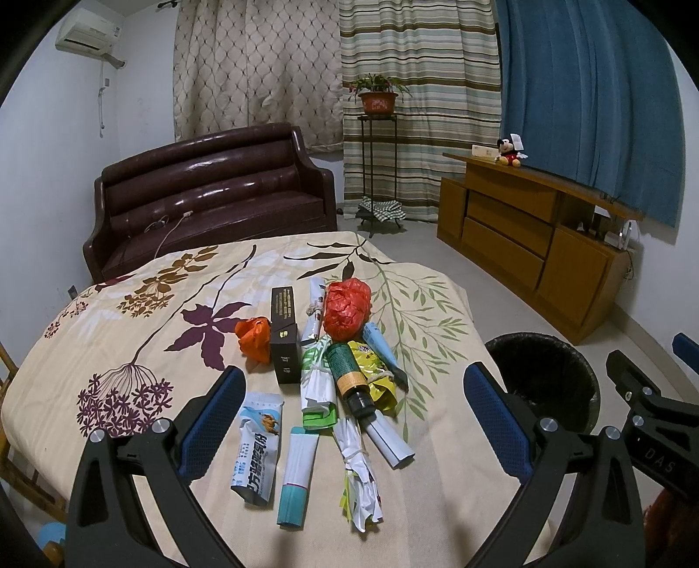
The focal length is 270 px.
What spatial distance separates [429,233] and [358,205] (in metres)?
0.698

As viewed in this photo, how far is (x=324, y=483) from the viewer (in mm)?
158

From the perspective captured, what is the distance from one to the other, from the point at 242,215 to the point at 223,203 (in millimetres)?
375

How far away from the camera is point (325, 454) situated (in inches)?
7.08

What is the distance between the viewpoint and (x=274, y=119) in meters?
1.963

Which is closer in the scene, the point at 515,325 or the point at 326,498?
the point at 326,498

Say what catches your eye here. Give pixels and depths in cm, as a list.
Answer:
- red crumpled bag [348,308]: 27.5 cm
- white-blue pouch [258,455]: 15.7 cm
- plant stand [378,144]: 196.1 cm
- floral tablecloth [131,332]: 28.8 cm
- bin [542,376]: 41.5 cm
- green bottle [347,378]: 20.7 cm

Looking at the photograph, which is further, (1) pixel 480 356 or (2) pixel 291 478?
(1) pixel 480 356

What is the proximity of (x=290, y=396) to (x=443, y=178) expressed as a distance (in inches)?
75.73

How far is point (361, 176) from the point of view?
7.311 feet

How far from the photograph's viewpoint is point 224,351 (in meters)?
0.272

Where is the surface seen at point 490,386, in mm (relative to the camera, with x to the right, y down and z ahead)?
(51, 35, 87)

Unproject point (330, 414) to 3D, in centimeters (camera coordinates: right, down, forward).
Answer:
(-1.9, 9.6, 19.7)

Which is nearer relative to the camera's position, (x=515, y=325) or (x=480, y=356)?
(x=480, y=356)

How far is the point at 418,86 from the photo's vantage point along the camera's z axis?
65.68 inches

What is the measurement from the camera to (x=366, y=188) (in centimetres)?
218.5

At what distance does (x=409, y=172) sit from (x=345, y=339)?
2163 mm

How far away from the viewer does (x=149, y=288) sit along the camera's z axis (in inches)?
15.29
